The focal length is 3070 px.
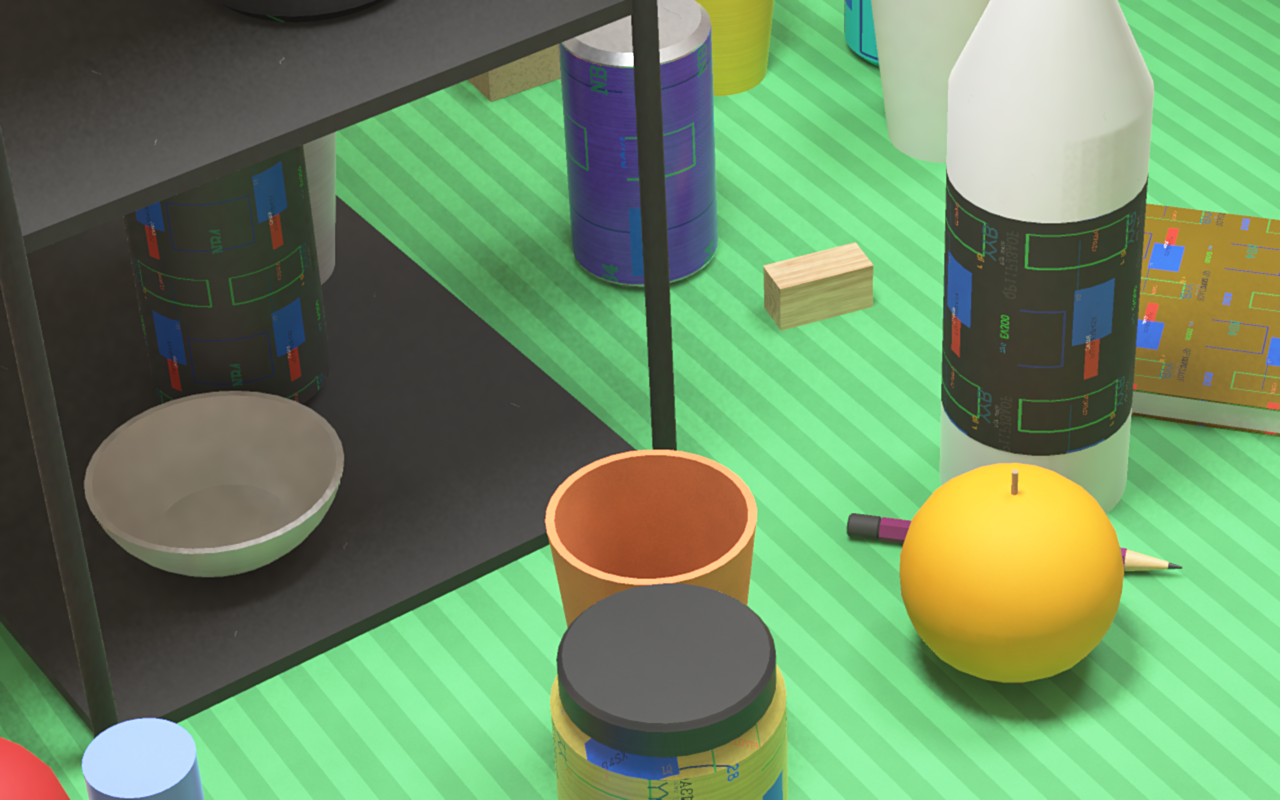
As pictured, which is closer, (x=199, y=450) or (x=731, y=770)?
(x=731, y=770)

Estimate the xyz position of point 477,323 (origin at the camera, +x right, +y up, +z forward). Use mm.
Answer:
(-71, 33, 1342)

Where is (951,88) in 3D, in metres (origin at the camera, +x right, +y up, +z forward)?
(0.116, 0.116, 1.140)

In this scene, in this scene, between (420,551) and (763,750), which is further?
(420,551)

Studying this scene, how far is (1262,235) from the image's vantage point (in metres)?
1.358

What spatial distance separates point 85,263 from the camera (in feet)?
4.566

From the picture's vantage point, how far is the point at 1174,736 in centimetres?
113.1

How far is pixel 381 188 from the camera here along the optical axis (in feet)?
4.736

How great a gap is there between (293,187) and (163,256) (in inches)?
2.33

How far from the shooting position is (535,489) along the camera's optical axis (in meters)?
1.249

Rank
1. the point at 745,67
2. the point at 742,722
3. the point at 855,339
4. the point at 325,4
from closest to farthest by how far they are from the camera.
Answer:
the point at 742,722
the point at 325,4
the point at 855,339
the point at 745,67

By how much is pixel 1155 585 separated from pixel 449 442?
0.296 metres

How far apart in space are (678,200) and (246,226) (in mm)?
210

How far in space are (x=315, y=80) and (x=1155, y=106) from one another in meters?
0.536

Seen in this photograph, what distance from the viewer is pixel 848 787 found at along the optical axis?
111.7cm

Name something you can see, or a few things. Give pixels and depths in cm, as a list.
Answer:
- block (818, 286): 133.4 cm
- bowl (215, 481): 125.4 cm

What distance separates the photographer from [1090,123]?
111.1 cm

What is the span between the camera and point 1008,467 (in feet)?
3.749
